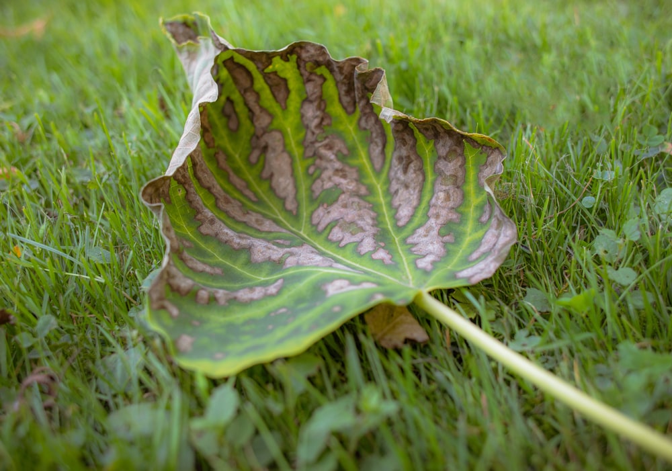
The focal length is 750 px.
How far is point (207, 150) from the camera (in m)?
0.60
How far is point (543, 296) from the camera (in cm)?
54.2
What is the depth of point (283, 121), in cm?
62.0
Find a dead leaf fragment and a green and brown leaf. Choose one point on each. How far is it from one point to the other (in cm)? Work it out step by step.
Dead leaf fragment: at (394, 326), depth ~ 51.8 cm
Green and brown leaf: at (308, 203), depth ~ 60.2 cm
Gap in the image plane ~ 10.8 cm
Depth gap = 60.2 - 51.8 = 8.4 cm
Total distance = sqrt(gap in the image plane**2 + depth gap**2) = sqrt(10.8**2 + 8.4**2) = 13.7 cm
